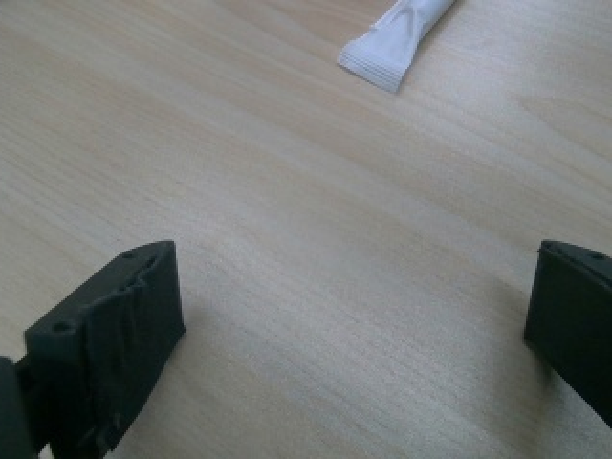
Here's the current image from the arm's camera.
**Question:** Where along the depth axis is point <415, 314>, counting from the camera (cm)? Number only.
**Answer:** 10.3

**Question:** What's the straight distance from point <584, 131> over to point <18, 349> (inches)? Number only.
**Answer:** 6.8

